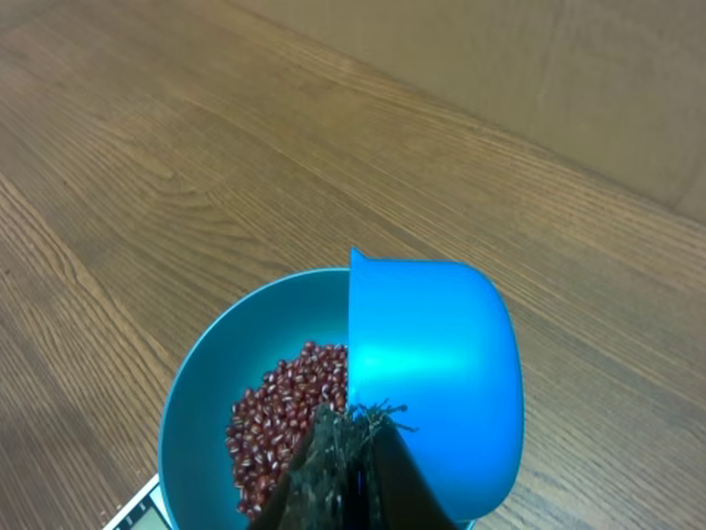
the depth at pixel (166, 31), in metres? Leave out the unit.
0.667

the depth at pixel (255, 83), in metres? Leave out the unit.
0.574

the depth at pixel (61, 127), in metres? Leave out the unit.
0.566

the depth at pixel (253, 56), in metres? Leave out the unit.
0.605

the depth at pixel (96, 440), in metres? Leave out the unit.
0.346

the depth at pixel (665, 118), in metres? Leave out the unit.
0.359

